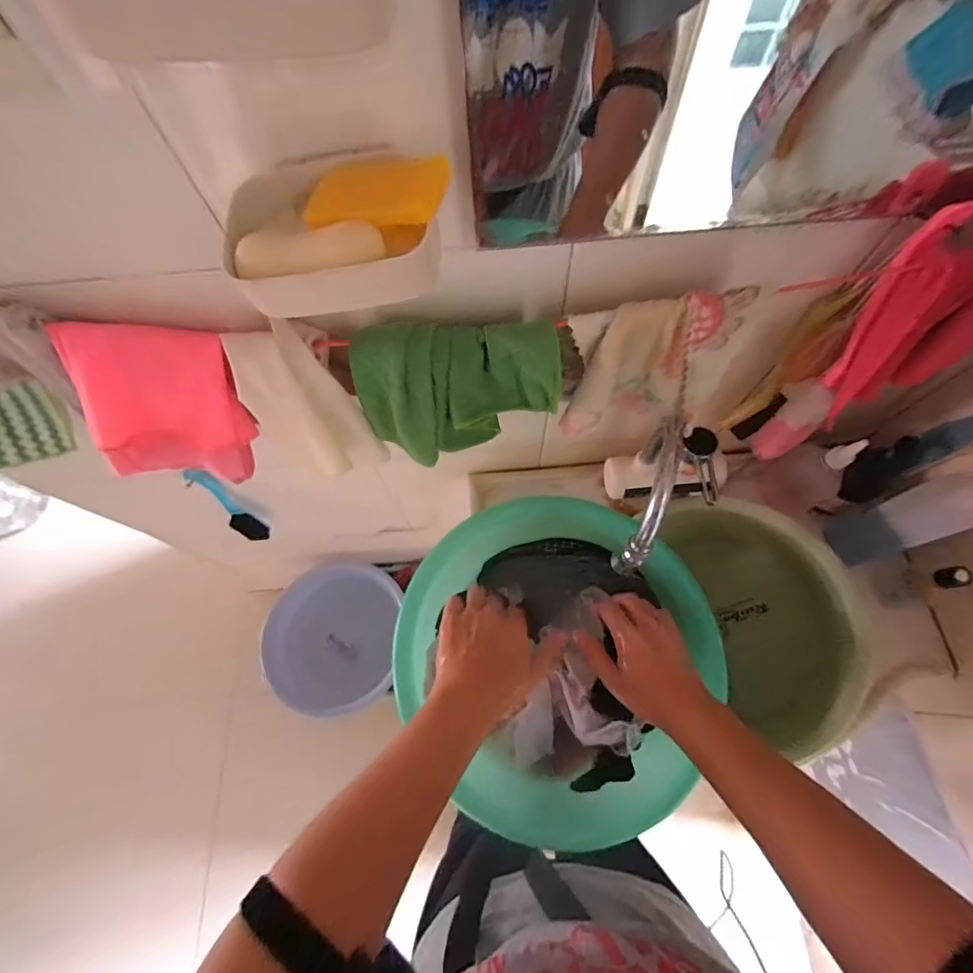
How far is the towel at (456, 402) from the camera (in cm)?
40.2
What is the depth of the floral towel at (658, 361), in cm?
40.5
